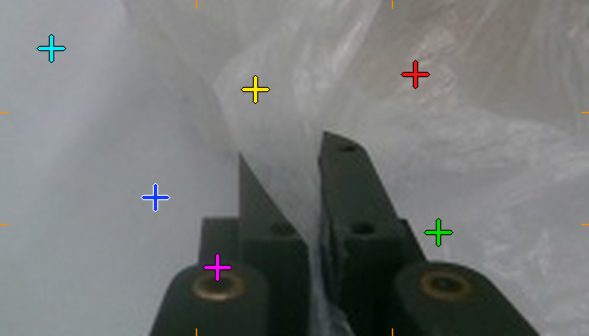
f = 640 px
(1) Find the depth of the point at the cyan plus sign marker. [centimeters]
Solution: 19.7 cm.
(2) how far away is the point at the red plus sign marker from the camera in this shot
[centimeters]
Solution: 19.1 cm.
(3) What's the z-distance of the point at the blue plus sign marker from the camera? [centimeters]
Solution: 17.5 cm.
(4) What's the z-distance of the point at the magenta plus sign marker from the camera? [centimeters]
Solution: 7.6 cm.
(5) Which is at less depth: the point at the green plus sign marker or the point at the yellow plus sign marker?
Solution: The point at the yellow plus sign marker.
